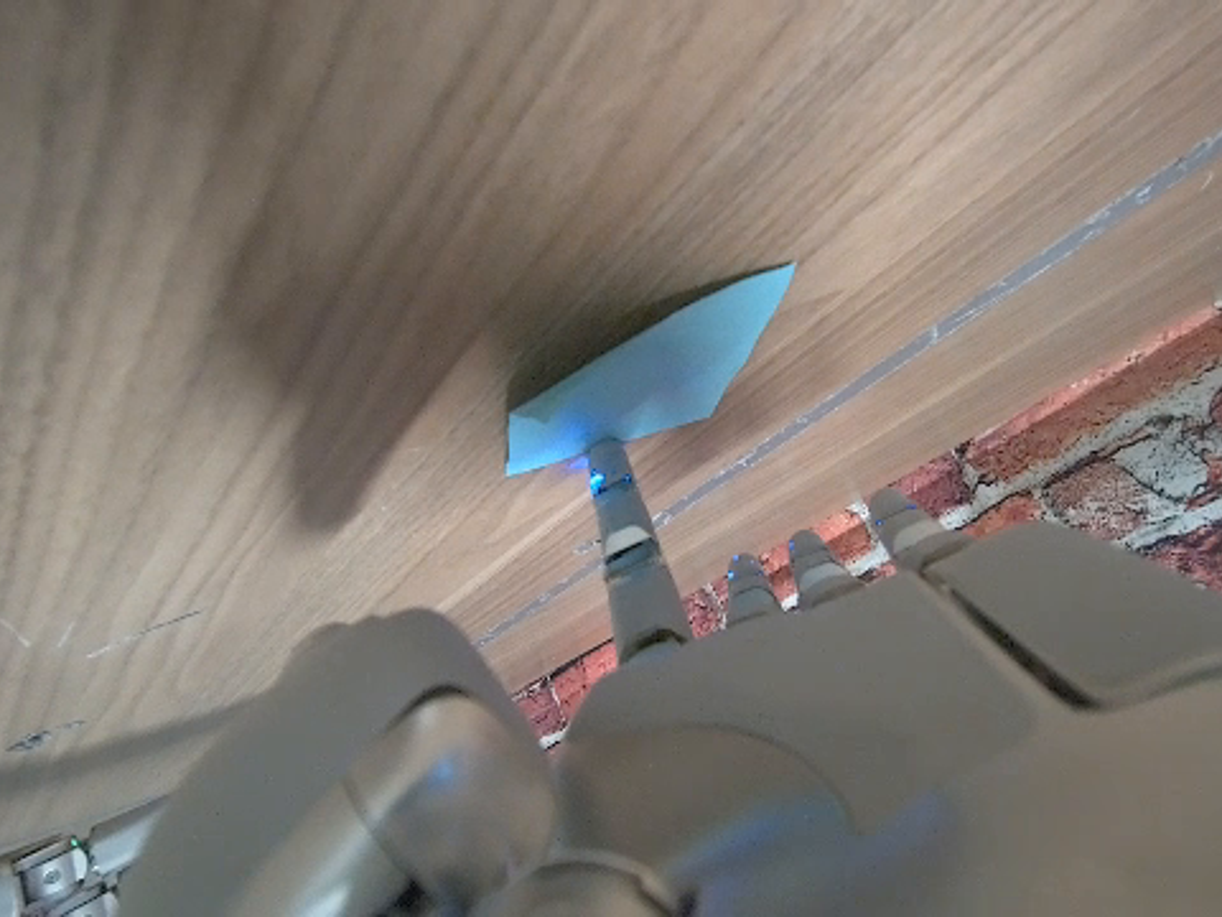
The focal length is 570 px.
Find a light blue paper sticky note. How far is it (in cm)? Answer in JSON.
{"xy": [647, 390], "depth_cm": 17.1}
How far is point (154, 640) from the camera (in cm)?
19.5
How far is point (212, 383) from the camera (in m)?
0.11
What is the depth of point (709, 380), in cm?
18.3
